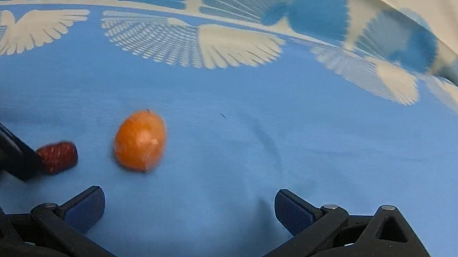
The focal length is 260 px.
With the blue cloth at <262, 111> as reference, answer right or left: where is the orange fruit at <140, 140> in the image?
Left.
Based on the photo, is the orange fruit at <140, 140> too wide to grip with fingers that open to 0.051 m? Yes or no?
No.
